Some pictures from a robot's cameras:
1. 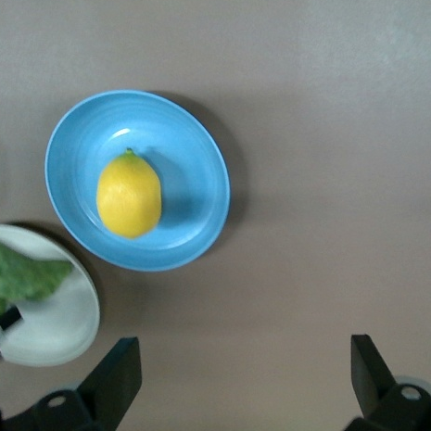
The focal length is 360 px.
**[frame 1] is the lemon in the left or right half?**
left

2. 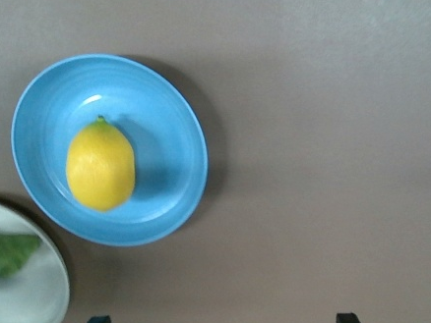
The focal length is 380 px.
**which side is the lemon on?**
left

